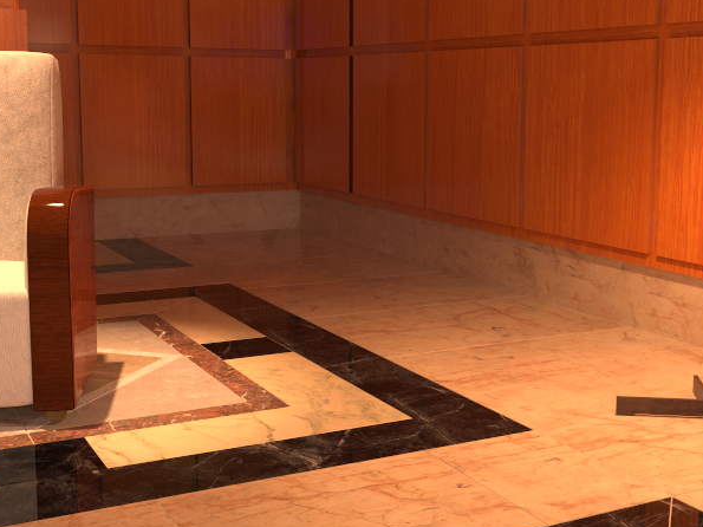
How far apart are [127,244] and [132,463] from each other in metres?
3.55

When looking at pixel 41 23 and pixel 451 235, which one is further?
pixel 41 23

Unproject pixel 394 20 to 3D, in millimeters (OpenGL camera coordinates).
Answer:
(214, 1215, -5204)

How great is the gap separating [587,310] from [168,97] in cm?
301

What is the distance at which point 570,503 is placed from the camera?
86.8 inches

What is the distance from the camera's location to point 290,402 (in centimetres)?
293

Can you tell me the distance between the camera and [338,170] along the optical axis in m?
5.90

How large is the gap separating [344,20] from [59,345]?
3.44 meters

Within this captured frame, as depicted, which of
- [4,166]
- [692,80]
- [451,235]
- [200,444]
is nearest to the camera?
[200,444]

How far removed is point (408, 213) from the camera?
5256mm

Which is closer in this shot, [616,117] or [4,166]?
[4,166]

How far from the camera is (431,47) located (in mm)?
4931

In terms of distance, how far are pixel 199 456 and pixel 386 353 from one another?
1077mm

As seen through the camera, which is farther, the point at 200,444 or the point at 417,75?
the point at 417,75

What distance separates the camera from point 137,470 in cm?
242

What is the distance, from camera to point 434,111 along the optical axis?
4.92 m

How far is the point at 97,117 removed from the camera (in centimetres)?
588

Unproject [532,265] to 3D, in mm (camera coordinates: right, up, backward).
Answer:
(763, -7, -4387)

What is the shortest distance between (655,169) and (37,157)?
2.06 meters

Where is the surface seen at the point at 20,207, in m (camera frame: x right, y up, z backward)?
(-0.94, 0.16, -3.04)

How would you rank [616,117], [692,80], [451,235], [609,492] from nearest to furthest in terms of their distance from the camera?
[609,492] → [692,80] → [616,117] → [451,235]

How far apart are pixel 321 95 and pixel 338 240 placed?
2.77 ft

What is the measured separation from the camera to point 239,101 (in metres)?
6.23
